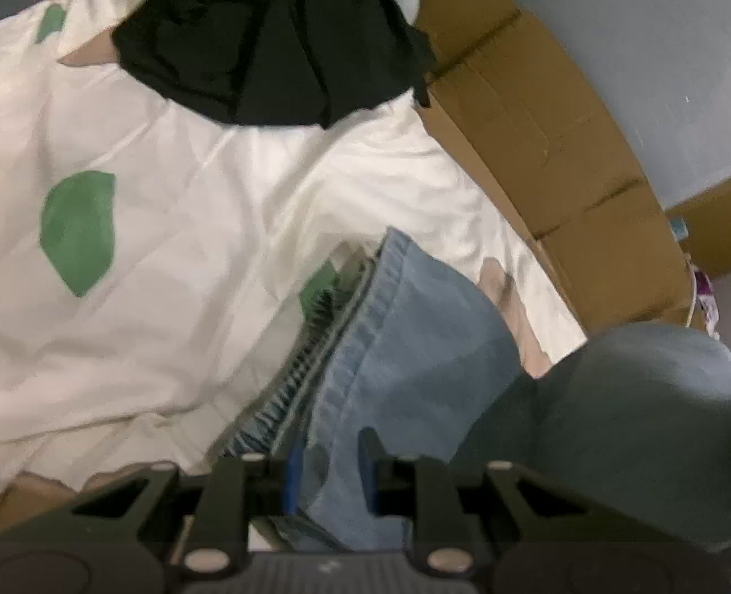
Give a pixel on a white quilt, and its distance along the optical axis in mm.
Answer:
(164, 215), 224 mm

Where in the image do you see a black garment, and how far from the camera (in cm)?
(272, 36), 27.6 cm

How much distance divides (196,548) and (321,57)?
0.34 meters

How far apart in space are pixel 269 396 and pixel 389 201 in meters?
0.20

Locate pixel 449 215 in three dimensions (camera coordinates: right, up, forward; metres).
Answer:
(0.088, 0.086, 0.427)

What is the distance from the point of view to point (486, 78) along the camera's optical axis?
0.57 meters

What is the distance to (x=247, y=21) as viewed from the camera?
0.901 feet

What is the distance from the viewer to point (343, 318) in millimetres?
256

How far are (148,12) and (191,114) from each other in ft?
0.38

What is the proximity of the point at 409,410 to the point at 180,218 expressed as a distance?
183 millimetres

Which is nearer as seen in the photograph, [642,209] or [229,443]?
[229,443]

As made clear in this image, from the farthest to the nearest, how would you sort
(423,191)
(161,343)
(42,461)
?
(423,191), (161,343), (42,461)

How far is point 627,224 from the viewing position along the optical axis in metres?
0.58

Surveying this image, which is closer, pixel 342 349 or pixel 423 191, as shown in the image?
pixel 342 349

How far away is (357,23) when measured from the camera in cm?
31.0

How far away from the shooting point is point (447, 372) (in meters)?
0.29

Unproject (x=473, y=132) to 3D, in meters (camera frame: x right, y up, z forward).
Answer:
(0.174, 0.263, 0.614)

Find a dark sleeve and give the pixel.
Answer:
(613,422)

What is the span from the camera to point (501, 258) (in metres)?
0.48

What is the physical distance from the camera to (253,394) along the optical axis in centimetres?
24.0
